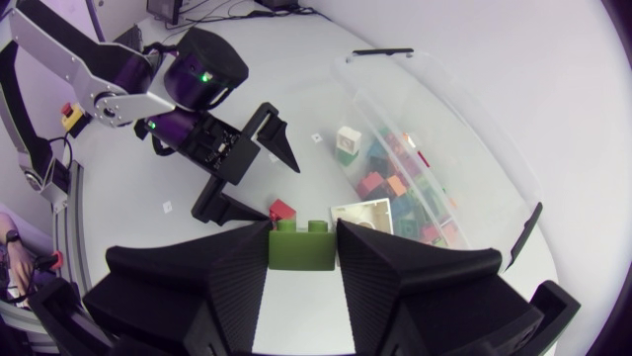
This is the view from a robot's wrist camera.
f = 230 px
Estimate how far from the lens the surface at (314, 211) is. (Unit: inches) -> roughly 12.8 inches
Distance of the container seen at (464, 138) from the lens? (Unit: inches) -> roughly 10.7 inches
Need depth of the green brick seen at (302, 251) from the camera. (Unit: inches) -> roughly 3.7 inches
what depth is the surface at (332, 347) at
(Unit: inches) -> roughly 8.7 inches
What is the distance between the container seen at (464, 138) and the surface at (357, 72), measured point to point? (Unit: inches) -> roughly 7.3 inches
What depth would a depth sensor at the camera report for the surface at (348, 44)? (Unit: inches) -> roughly 24.4 inches
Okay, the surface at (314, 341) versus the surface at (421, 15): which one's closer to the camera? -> the surface at (314, 341)
